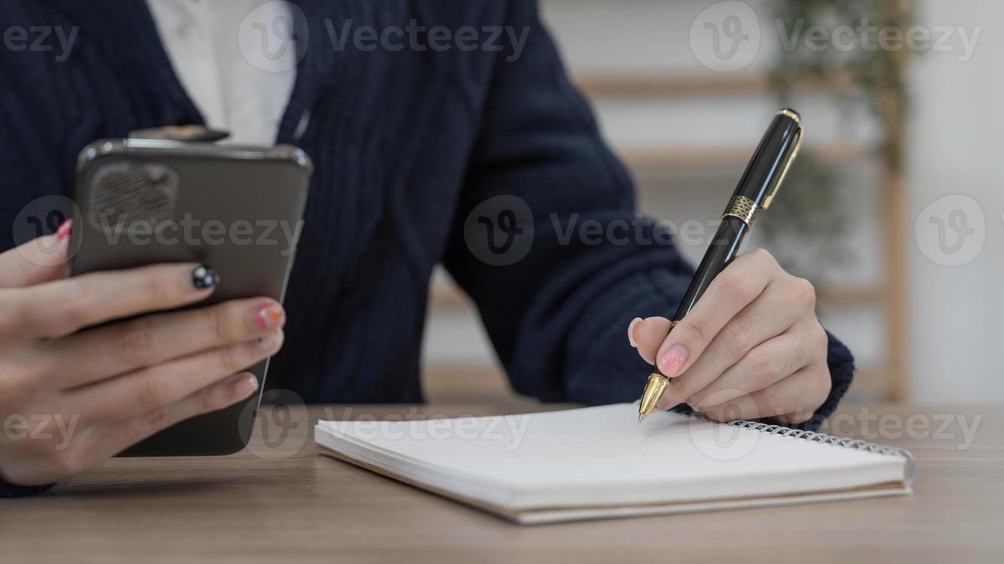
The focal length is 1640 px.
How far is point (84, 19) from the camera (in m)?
0.958
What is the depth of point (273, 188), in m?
0.599
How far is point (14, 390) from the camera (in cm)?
62.6
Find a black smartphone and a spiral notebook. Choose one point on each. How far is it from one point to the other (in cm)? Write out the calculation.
Black smartphone: at (194, 227), depth ≈ 59.6 cm
Spiral notebook: at (615, 462), depth ≈ 64.1 cm
Difference in the image plane ≈ 18.2 cm
Depth difference = 64.1 - 59.6 = 4.5 cm
Straight-line distance = sqrt(difference in the image plane^2 + depth difference^2) = sqrt(18.2^2 + 4.5^2) = 18.7 cm
